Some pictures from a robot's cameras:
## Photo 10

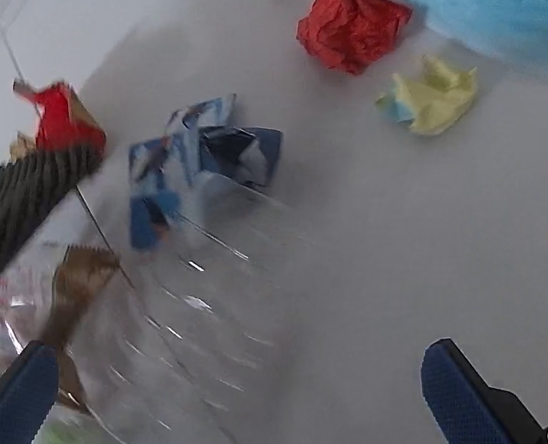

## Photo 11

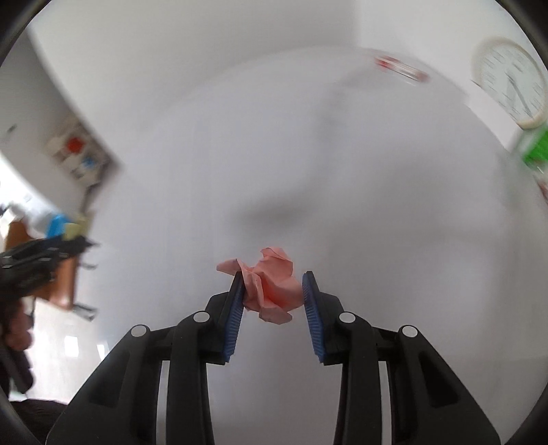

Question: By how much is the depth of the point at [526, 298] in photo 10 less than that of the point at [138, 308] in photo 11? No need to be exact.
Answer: 57 mm

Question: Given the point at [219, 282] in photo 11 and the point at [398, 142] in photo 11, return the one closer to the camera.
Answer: the point at [219, 282] in photo 11

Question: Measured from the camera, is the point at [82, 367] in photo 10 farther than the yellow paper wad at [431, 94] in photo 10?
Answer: yes

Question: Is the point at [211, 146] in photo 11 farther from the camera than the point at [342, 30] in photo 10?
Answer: yes

